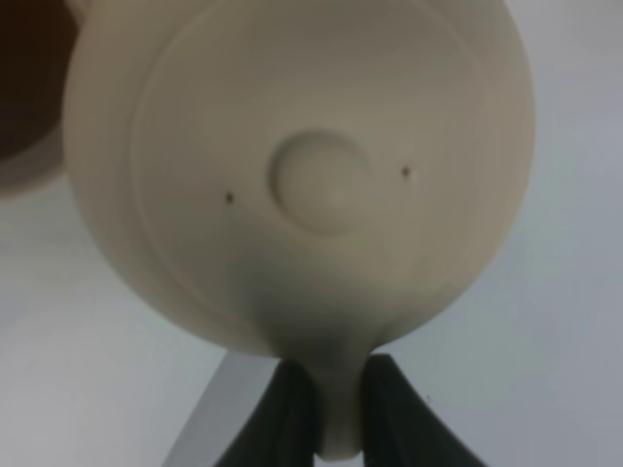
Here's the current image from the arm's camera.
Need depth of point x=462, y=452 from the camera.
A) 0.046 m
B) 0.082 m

B)

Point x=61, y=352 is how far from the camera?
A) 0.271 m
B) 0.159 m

A)

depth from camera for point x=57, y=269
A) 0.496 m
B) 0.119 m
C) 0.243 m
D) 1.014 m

C)

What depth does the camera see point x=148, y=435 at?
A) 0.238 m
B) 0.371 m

B)

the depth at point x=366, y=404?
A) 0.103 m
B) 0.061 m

A)

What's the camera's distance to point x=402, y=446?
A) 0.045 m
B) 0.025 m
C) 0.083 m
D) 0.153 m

C)

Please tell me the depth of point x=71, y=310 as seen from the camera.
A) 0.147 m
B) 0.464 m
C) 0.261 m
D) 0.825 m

C)

